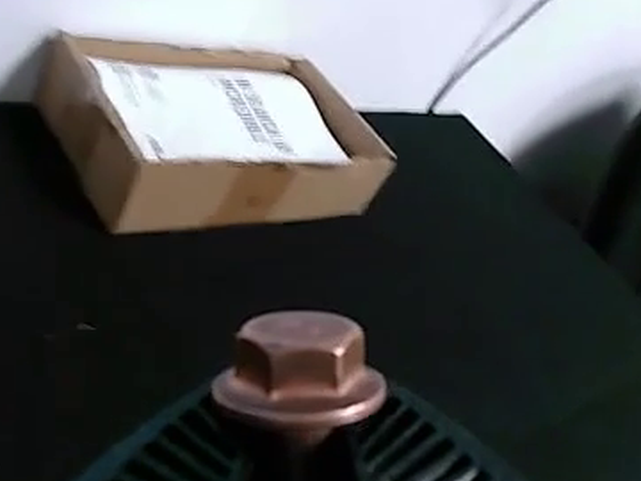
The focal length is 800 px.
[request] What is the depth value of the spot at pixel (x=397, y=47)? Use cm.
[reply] Around 62.2 centimetres.
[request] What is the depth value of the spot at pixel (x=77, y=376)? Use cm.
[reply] Around 35.8 centimetres.
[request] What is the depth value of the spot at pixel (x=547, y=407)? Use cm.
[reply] Around 47.9 centimetres.
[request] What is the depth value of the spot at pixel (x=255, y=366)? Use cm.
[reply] Around 10.9 centimetres.
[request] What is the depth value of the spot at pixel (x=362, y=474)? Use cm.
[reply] Around 9.6 centimetres.
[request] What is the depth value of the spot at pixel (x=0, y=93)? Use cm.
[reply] Around 46.4 centimetres.
